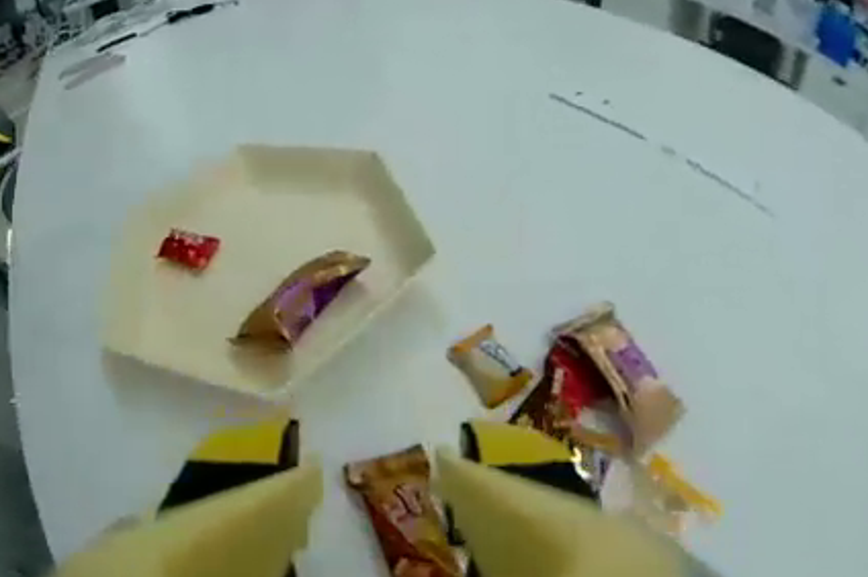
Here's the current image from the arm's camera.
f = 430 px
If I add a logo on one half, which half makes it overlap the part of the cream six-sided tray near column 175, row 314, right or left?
left
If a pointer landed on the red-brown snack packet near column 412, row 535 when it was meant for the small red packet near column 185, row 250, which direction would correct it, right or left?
left
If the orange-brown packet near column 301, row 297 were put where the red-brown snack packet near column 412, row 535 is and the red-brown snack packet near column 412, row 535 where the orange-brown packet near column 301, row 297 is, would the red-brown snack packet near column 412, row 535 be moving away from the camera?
yes
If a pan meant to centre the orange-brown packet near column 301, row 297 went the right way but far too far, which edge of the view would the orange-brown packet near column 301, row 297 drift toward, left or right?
right
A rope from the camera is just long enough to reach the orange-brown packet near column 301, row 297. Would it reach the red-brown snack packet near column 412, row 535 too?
yes
